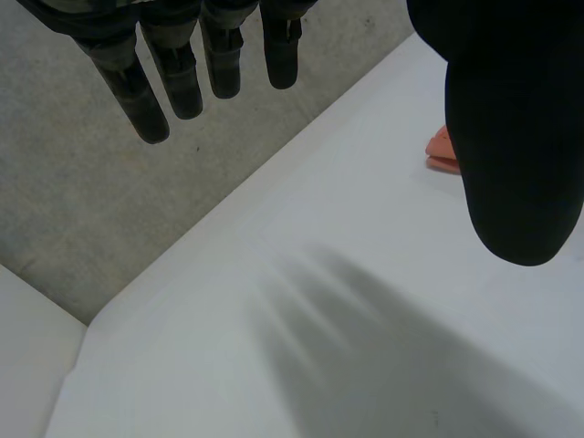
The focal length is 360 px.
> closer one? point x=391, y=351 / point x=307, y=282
point x=391, y=351
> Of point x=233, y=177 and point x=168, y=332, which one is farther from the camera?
point x=233, y=177
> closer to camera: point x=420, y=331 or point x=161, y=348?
point x=420, y=331
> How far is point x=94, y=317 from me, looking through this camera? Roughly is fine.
roughly 64 centimetres
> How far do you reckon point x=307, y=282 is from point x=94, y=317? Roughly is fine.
roughly 52 centimetres
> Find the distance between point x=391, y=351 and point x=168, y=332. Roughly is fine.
roughly 27 centimetres
